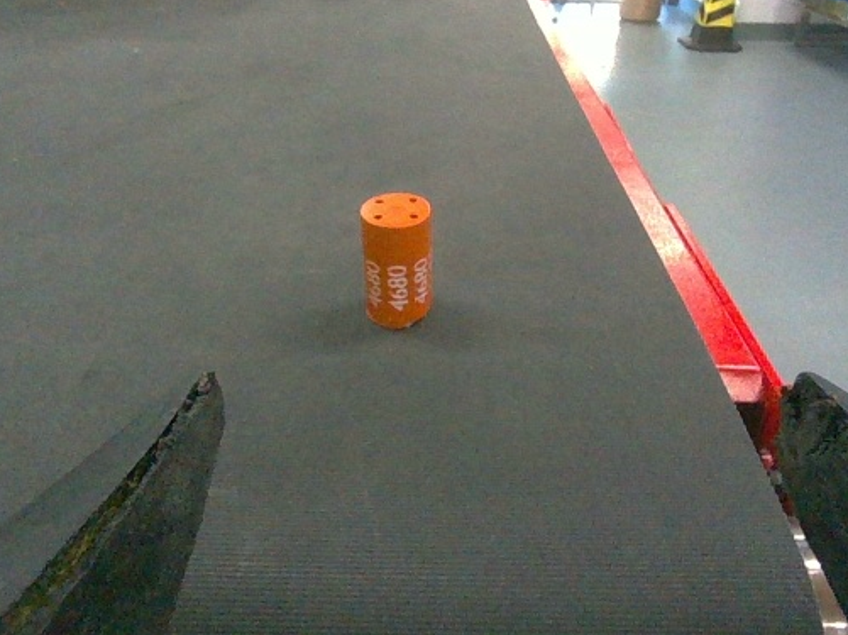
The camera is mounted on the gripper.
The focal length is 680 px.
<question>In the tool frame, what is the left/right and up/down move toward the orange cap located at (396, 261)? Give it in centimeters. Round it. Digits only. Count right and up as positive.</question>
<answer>[-3, -15]</answer>
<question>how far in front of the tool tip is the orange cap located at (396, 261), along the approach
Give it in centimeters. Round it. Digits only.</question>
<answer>28</answer>
